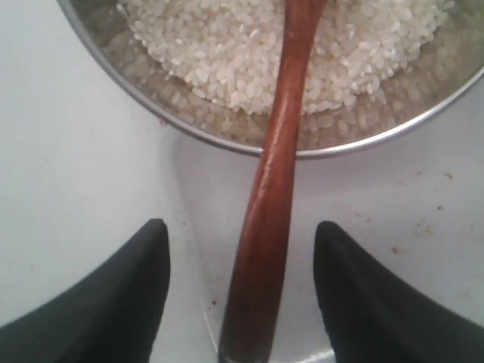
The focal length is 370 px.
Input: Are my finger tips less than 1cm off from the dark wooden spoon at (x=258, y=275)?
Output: No.
